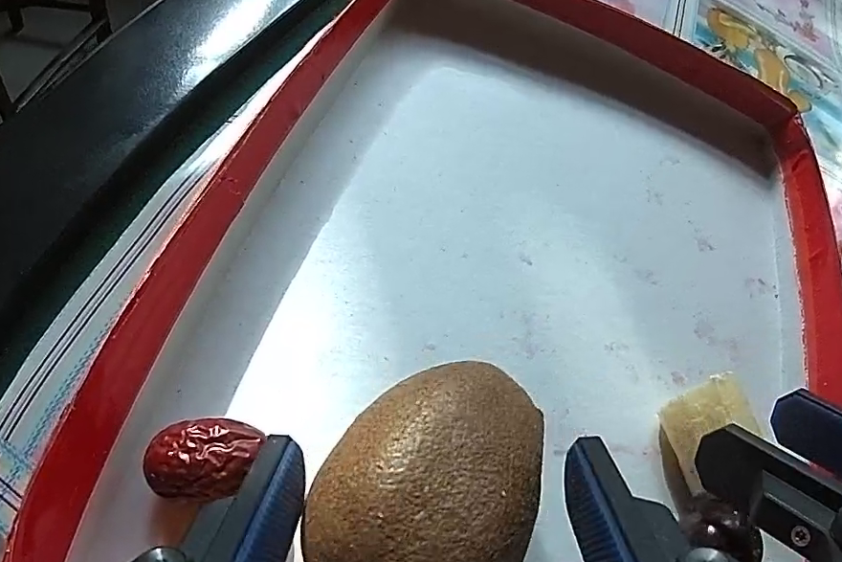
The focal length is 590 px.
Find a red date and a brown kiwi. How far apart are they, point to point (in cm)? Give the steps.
Red date: at (198, 458), depth ≈ 12.1 cm
Brown kiwi: at (428, 501), depth ≈ 10.2 cm
Difference in the image plane ≈ 5.2 cm
Depth difference = 12.1 - 10.2 = 1.9 cm
Total distance = √(difference in the image plane² + depth difference²) = √(5.2² + 1.9²) = 5.5 cm
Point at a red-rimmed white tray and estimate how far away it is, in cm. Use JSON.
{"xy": [806, 185], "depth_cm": 21.7}
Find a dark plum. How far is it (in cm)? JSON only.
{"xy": [724, 525], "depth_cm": 13.2}
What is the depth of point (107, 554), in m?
0.119
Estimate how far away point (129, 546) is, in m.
0.123
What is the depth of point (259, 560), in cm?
8.6
